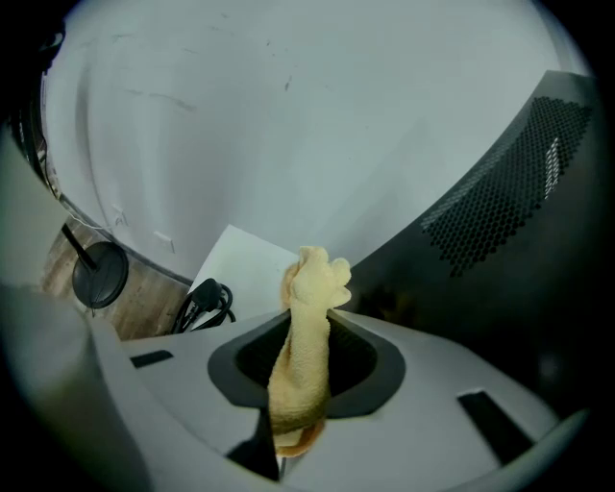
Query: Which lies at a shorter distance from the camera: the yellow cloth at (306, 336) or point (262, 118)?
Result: yellow cloth at (306, 336)
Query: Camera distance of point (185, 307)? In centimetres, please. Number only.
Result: 13.2
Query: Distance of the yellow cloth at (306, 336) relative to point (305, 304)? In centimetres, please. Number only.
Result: 2.3
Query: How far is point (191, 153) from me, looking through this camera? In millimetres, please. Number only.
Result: 245
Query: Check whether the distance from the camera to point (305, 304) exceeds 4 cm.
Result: Yes.
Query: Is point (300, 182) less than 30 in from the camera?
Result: Yes.
